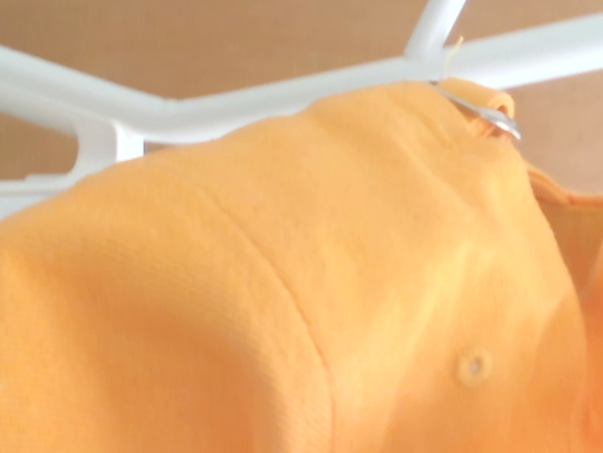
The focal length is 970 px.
measured depth of the point at x=339, y=62:
175cm
camera-to-point at x=552, y=68 distance:
36cm
distance between the point at x=552, y=68 and the point at x=529, y=8:
138cm
closer to viewer the point at x=529, y=8 vs the point at x=18, y=129:
the point at x=529, y=8
distance from camera to the point at x=282, y=20:
176cm
the point at x=54, y=16 ↔ the point at x=282, y=20 distance:
44cm
